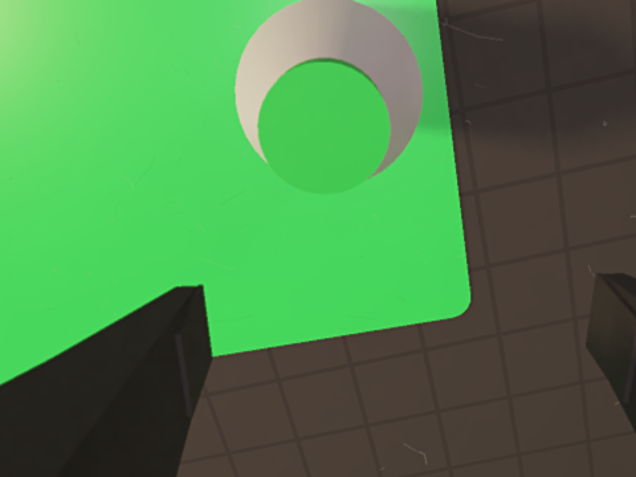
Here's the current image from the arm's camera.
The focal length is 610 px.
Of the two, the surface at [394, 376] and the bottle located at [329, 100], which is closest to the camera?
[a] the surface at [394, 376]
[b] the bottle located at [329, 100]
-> b
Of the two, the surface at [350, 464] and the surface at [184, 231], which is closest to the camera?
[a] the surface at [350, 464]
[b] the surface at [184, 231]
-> b
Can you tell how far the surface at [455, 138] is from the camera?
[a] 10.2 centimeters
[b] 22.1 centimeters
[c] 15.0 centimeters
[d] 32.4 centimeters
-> d
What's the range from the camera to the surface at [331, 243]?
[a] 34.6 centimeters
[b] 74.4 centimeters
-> a
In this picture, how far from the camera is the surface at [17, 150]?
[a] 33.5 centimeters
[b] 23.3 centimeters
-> a
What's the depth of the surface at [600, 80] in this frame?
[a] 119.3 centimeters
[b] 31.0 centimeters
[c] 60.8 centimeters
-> b
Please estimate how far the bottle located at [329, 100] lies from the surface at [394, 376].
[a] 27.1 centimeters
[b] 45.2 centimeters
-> a
